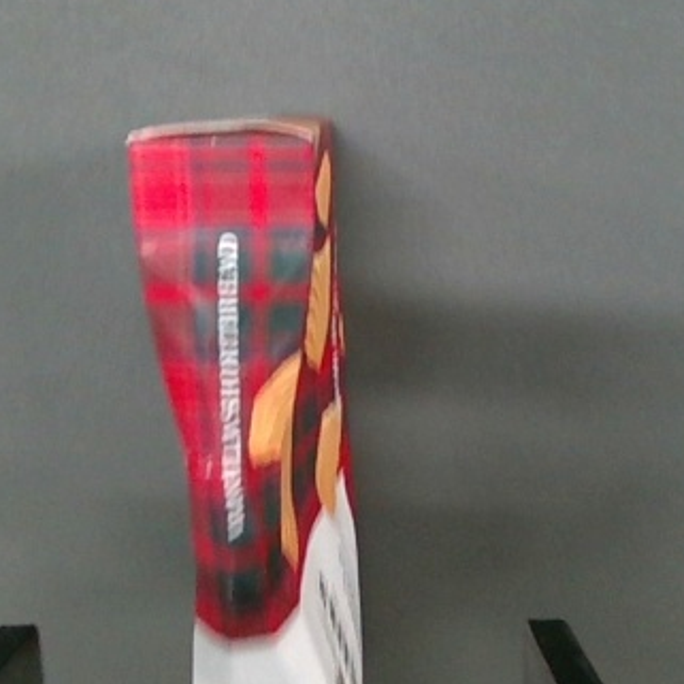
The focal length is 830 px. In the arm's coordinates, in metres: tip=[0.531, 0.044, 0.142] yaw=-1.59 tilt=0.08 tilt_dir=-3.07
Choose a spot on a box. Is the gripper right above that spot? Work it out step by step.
Box: at (258, 416)
Going straight down, the gripper lands at: (285, 541)
Error right in the picture: about -0.005 m
Error up in the picture: about 0.034 m
Picture right, in the arm's axes = (cos(yaw), sin(yaw)) = (cos(-1.59), sin(-1.59)) = (-0.019, -1.000)
Picture up, in the arm's axes = (-sin(yaw), cos(yaw)) = (1.000, -0.019)
Move = error right * picture right + error up * picture up = -0.005 * (-0.019, -1.000) + 0.034 * (1.000, -0.019) = (0.034, 0.004) m
Goal = tip + move = (0.531, 0.044) + (0.034, 0.004) = (0.565, 0.048) m
Length of the move = sqrt(0.034^2 + 0.004^2) = 0.034 m
Lined up (within 0.02 m)? 0.034 >= 0.02, so no
